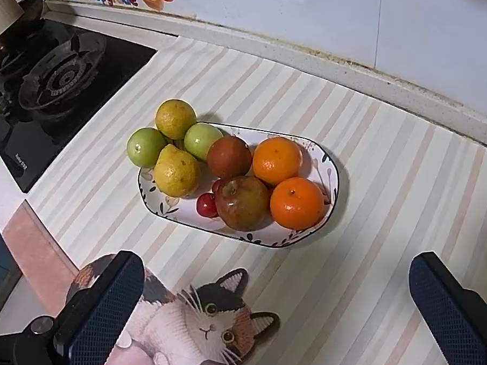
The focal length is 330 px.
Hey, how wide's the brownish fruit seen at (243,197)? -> 6.0 cm
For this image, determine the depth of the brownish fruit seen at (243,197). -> 36.1 cm
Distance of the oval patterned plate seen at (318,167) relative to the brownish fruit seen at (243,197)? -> 11.4 cm
